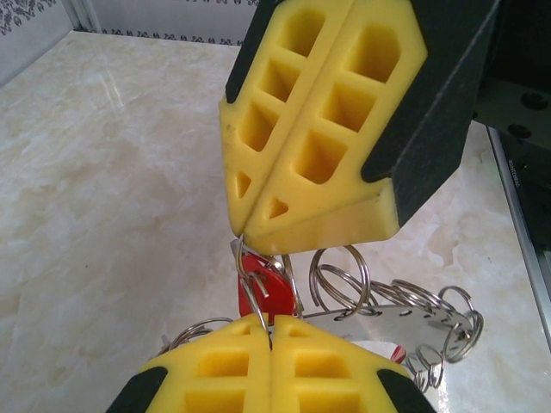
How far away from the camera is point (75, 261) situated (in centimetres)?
32.2

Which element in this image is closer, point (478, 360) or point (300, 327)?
point (300, 327)

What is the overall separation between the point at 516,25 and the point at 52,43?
74.5 centimetres

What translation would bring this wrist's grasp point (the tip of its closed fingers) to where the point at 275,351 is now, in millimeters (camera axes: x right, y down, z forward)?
(0, -4, -23)

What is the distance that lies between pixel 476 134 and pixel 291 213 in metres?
0.449

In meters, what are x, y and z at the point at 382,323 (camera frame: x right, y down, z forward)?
(0.045, 0.045, 0.134)

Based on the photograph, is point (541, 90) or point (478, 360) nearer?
point (541, 90)

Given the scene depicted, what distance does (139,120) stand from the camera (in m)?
0.457

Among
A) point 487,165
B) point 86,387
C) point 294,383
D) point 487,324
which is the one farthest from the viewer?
point 487,165

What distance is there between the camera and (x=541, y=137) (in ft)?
0.313

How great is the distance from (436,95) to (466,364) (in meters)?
0.273

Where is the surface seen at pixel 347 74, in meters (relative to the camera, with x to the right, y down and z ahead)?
(0.016, -0.028, 0.070)

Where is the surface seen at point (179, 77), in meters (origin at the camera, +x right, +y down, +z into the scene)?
(-0.141, -0.206, 0.526)

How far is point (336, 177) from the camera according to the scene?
71 mm

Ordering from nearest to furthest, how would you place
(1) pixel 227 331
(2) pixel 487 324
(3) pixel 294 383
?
1. (3) pixel 294 383
2. (1) pixel 227 331
3. (2) pixel 487 324

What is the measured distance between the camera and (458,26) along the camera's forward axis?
0.058 meters

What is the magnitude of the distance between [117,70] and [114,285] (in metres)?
0.390

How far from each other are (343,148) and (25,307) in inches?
13.20

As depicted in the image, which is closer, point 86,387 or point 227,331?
point 227,331

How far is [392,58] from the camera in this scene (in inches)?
2.70

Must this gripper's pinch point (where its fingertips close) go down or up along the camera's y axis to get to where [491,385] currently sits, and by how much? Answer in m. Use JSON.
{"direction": "down", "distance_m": 0.098}

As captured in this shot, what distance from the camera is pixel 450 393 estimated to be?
248 mm

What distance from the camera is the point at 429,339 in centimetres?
15.2

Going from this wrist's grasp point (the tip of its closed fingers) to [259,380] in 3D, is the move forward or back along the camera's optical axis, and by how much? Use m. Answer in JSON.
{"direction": "back", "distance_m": 0.033}

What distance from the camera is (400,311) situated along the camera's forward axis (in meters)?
0.131

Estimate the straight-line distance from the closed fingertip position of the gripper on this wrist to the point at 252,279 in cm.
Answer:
1.7

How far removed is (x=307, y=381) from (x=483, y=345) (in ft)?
0.906
